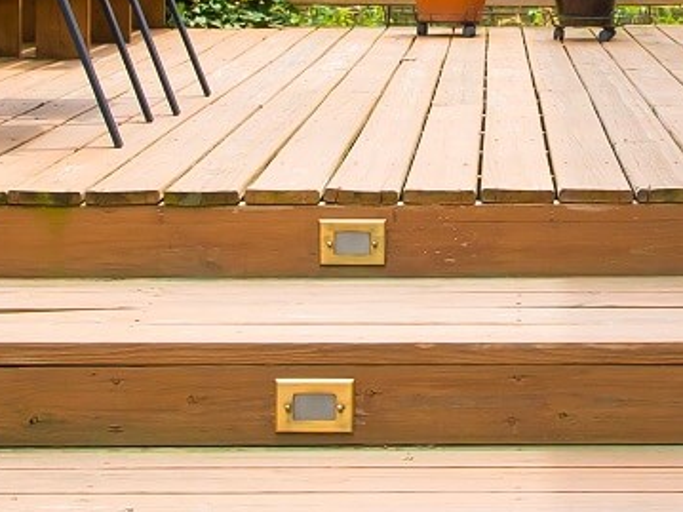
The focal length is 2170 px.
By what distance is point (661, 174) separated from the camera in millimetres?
3650

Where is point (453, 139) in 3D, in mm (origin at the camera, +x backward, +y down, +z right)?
(-4265, -227, 220)

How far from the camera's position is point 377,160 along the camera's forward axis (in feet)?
12.7

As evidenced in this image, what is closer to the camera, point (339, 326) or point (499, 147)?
point (339, 326)

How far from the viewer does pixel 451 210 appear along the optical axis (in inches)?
137

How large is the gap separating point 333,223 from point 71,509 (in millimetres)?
850

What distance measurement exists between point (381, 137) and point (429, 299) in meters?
1.02

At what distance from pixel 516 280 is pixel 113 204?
655mm

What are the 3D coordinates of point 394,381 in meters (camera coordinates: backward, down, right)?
(-3.06, 0.18, 0.08)

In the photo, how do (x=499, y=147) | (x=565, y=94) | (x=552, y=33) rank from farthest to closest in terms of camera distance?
(x=552, y=33), (x=565, y=94), (x=499, y=147)

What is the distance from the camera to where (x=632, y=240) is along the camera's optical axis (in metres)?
3.46

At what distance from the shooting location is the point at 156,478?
9.63 feet

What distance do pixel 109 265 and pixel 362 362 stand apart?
0.62 meters

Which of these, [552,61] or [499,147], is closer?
[499,147]

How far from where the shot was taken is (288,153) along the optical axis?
13.2 feet

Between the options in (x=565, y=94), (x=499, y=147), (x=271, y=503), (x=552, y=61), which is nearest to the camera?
(x=271, y=503)

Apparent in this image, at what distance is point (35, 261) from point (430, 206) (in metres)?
0.64

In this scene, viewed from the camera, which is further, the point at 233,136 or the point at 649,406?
the point at 233,136

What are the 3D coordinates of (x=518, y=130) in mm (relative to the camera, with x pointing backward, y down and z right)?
(-4460, -257, 363)

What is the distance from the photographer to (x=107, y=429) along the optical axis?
3.11m

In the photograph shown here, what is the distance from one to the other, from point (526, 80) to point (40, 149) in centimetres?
207

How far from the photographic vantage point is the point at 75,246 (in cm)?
350

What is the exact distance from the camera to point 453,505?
2.78 m
